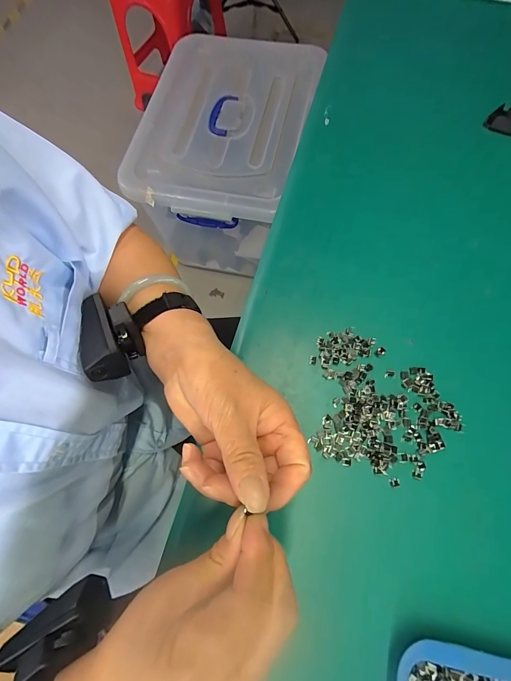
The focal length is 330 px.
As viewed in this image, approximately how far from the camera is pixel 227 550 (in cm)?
17.2

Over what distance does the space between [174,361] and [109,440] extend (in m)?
0.12

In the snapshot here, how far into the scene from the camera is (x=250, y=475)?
0.19m

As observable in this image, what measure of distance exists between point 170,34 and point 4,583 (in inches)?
61.30

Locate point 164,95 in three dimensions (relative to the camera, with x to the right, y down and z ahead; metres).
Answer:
(-0.274, -0.742, 1.001)

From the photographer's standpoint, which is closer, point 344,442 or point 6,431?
point 6,431

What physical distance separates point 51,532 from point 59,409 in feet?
0.32

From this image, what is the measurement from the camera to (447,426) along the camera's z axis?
28.8 centimetres

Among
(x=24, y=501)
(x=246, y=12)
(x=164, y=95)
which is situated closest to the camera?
(x=24, y=501)

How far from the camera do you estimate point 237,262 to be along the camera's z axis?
1.14 meters

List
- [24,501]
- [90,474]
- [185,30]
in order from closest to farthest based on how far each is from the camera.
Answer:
[24,501] < [90,474] < [185,30]

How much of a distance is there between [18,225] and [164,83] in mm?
1075

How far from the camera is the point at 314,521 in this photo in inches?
12.69

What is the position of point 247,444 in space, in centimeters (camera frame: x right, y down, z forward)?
(-0.5, 6.1, 19.4)

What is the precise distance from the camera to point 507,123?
395mm

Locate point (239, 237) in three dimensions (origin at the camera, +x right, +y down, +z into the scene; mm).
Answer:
(-50, -328, 1054)

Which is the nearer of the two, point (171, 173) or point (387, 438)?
point (387, 438)

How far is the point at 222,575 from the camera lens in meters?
0.17

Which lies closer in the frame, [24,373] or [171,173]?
[24,373]

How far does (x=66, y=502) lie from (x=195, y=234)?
92.7 cm

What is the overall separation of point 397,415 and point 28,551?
0.30 m

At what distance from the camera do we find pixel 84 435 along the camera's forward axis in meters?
0.24

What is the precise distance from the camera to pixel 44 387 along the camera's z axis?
8.15 inches
